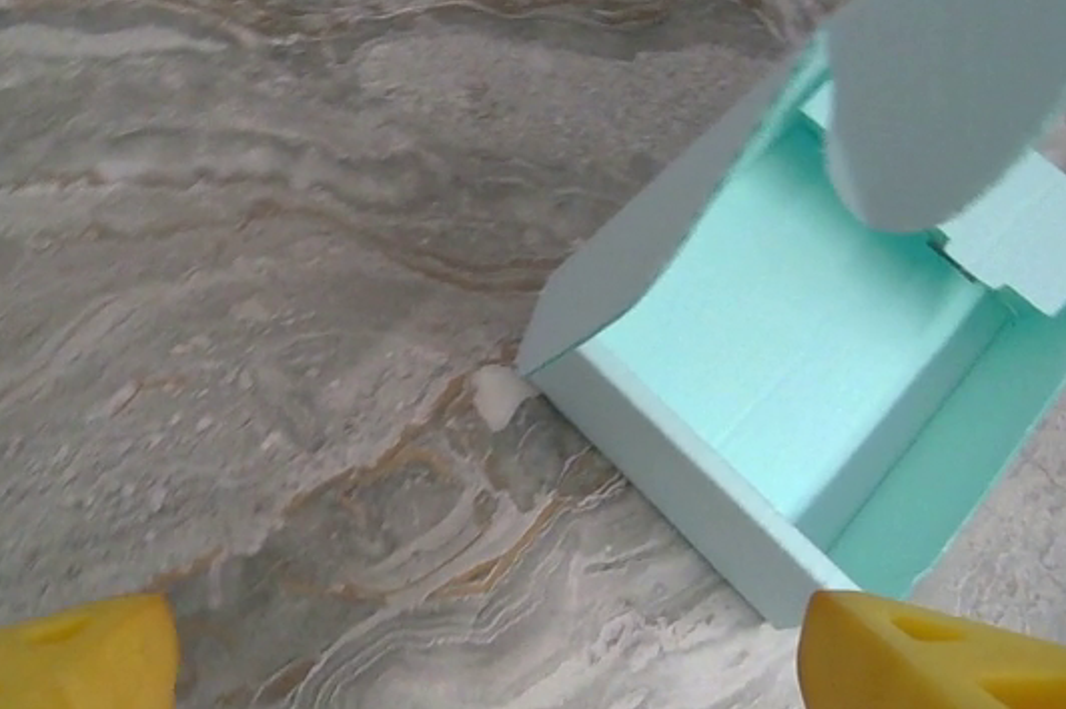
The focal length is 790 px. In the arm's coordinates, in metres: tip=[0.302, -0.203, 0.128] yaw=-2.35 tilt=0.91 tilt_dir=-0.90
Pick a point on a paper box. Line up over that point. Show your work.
Paper box: at (814, 339)
Where the gripper would land: (419, 686)
Gap right in the picture ~ 0.122 m
Gap up in the picture ~ 0.102 m
Picture right, in the arm's axes = (cos(yaw), sin(yaw)) = (cos(-2.35), sin(-2.35)) = (-0.703, -0.711)
Picture up, in the arm's axes = (-sin(yaw), cos(yaw)) = (0.711, -0.703)
Move = gap right * picture right + gap up * picture up = 0.122 * (-0.703, -0.711) + 0.102 * (0.711, -0.703) = (-0.013, -0.158) m
Target = tip + move = (0.302, -0.203) + (-0.013, -0.158) = (0.289, -0.361) m
Length of the move = sqrt((-0.013)**2 + (-0.158)**2) = 0.159 m
Lined up before moving (within 0.02 m)? 0.159 >= 0.02, so no
